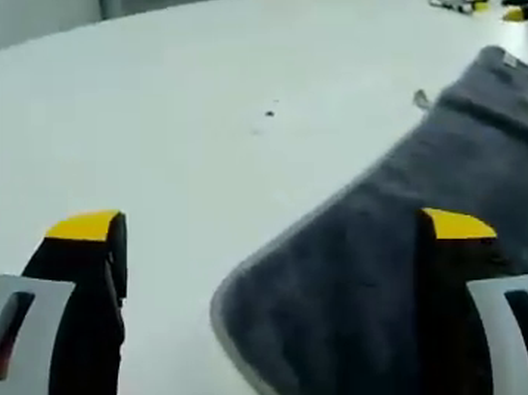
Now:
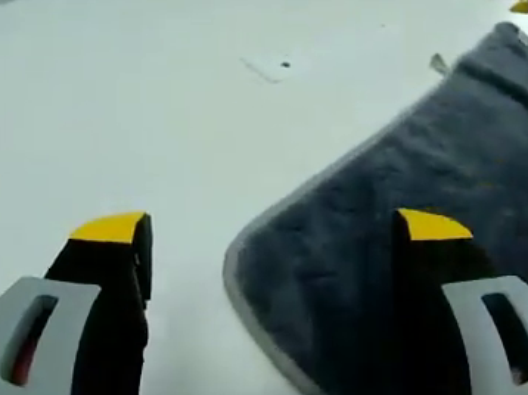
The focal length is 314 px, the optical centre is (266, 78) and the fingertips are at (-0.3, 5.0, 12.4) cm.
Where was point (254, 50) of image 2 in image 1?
[242, 95]
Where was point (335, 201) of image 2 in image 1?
[308, 249]
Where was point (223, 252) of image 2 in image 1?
[210, 297]
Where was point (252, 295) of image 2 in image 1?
[238, 335]
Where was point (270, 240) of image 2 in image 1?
[247, 288]
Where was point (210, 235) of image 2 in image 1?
[197, 282]
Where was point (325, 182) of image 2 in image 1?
[301, 229]
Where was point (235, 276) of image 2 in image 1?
[222, 318]
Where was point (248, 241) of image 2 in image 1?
[231, 287]
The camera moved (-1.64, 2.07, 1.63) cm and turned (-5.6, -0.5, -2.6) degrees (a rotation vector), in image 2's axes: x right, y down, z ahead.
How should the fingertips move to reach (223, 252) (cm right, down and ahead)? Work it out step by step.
In image 1: (210, 297)
Lens distortion: too large to triangulate
Depth by eye ≈ 15.7 cm
Right of the camera ≈ -2.4 cm
Down from the camera ≈ 9.9 cm
Offset = (right, down, depth) − fingertips = (-2.4, 9.9, 15.7) − (-0.3, 5.0, 12.4) = (-2.1, 4.9, 3.3) cm
Between the fingers? no
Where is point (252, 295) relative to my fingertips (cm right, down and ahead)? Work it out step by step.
In image 1: (238, 335)
Lens distortion: too large to triangulate
Depth by eye ≈ 13.3 cm
Right of the camera ≈ -0.7 cm
Down from the camera ≈ 11.1 cm
Offset = (right, down, depth) − fingertips = (-0.7, 11.1, 13.3) − (-0.3, 5.0, 12.4) = (-0.4, 6.1, 0.9) cm
Between the fingers? no
